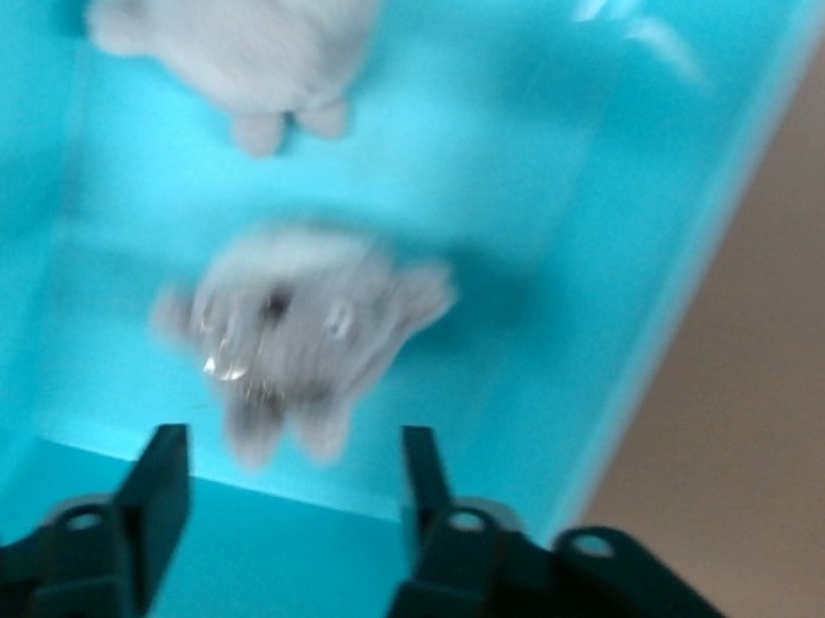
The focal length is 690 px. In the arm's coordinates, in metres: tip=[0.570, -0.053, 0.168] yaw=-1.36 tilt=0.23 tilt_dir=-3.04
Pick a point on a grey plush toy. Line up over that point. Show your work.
Grey plush toy: at (300, 316)
Spot straight below the gripper: (316, 285)
Gap right in the picture ≈ -0.006 m
Gap up in the picture ≈ -0.011 m
Picture right, in the arm's axes = (cos(yaw), sin(yaw)) = (cos(-1.36), sin(-1.36)) = (0.209, -0.978)
Picture up, in the arm's axes = (-sin(yaw), cos(yaw)) = (0.978, 0.209)
Move = gap right × picture right + gap up × picture up = -0.006 × (0.209, -0.978) + (-0.011) × (0.978, 0.209) = (-0.012, 0.004) m
Target = tip + move = (0.570, -0.053) + (-0.012, 0.004) = (0.558, -0.049) m
Length of the move = √((-0.012)² + 0.004²) = 0.013 m
Lined up already (within 0.02 m)? 0.013 < 0.02, so yes
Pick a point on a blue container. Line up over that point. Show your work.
Blue container: at (601, 24)
Spot straight below the gripper: (316, 285)
Gap right in the picture ≈ 0.120 m
Gap up in the picture ≈ 0.100 m
Picture right, in the arm's axes = (cos(yaw), sin(yaw)) = (cos(-1.36), sin(-1.36)) = (0.209, -0.978)
Picture up, in the arm's axes = (-sin(yaw), cos(yaw)) = (0.978, 0.209)
Move = gap right × picture right + gap up × picture up = 0.120 × (0.209, -0.978) + 0.100 × (0.978, 0.209) = (0.123, -0.096) m
Target = tip + move = (0.570, -0.053) + (0.123, -0.096) = (0.693, -0.149) m
Length of the move = √(0.123² + (-0.096)²) = 0.156 m
Lined up already (within 0.02 m)? 0.156 ≥ 0.02, so no
